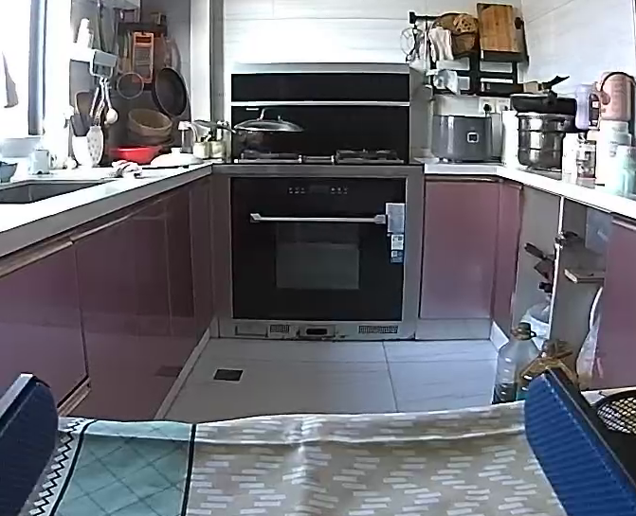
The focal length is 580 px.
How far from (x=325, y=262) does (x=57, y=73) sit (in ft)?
4.625

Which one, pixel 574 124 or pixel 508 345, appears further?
pixel 574 124

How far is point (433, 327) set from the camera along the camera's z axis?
2580 mm

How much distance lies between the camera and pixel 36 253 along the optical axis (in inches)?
37.55

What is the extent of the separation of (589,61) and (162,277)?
1.796 meters

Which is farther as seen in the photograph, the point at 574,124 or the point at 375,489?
the point at 574,124

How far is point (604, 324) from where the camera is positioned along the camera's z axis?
1436mm

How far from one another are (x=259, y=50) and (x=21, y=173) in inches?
59.95

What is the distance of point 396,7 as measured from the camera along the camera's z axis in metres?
2.786

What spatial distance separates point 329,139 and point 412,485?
2461mm

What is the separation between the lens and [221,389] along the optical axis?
2112 mm

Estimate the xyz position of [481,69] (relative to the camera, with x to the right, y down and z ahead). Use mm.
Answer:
(852, -955, 2812)

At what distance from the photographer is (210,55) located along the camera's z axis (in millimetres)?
2803

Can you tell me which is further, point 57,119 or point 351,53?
point 351,53

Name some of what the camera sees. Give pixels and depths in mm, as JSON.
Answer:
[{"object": "patterned tablecloth", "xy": [286, 507], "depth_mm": 345}]

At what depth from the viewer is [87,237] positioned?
1184mm

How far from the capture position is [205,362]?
7.720 ft

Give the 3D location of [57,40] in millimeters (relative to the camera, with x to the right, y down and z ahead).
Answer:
(-1089, -900, 2147)
